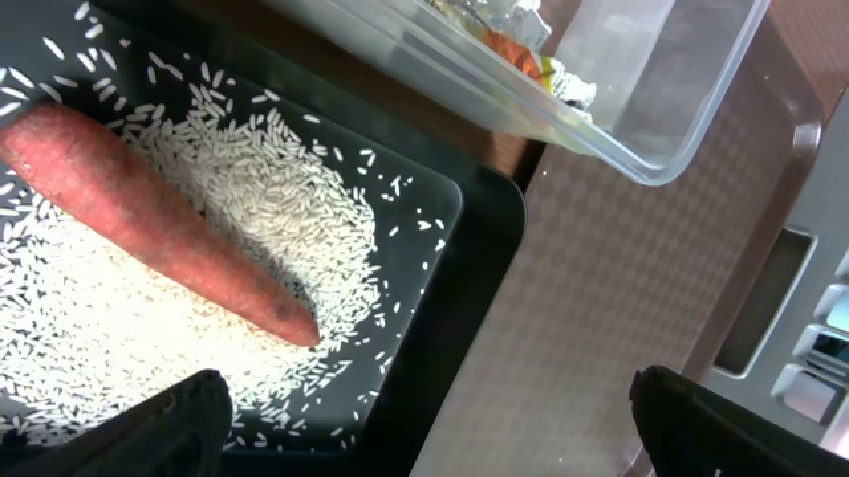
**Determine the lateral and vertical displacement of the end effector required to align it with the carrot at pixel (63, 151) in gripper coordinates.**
Move 4.2 in to the left and 1.6 in up.

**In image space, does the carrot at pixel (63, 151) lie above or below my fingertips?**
The carrot at pixel (63, 151) appears above the fingertips in the camera image.

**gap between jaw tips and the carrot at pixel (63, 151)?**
The fingertips are 4.9 in from the carrot.

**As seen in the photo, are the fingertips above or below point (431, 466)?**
In the photo, the fingertips are above point (431, 466).

